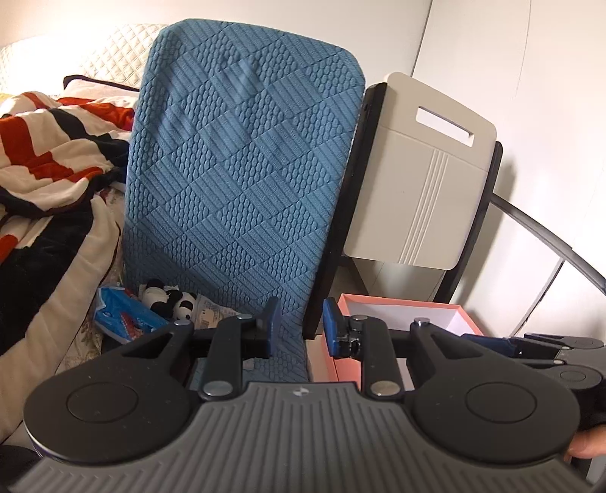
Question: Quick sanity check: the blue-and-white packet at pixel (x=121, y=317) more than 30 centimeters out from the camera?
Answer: Yes

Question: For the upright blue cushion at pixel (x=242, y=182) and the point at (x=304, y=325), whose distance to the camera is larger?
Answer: The point at (x=304, y=325)

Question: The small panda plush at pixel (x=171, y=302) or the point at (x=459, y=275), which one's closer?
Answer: The small panda plush at pixel (x=171, y=302)

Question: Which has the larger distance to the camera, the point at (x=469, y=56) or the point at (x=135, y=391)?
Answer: The point at (x=469, y=56)

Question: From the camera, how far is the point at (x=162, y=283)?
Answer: 47.5 centimeters

